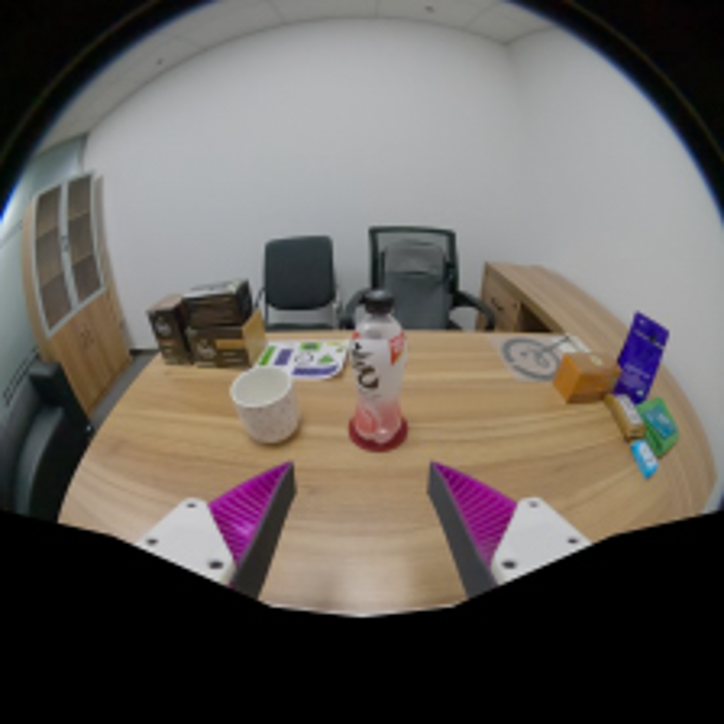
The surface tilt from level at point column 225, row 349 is 88°.
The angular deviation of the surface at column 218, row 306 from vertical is 1°.
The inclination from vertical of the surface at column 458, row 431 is 90°.
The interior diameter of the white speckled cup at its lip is 8 cm.
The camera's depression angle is 35°.
